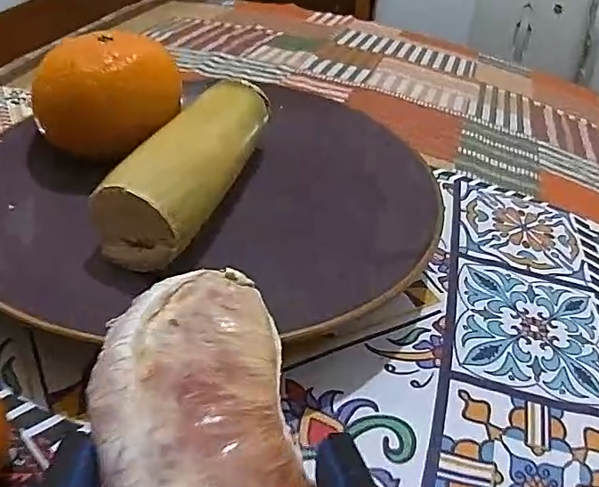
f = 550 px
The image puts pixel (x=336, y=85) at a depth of 86.3 cm.
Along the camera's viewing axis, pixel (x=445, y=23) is 191.3 cm out.
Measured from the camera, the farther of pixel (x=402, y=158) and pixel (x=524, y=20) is pixel (x=524, y=20).
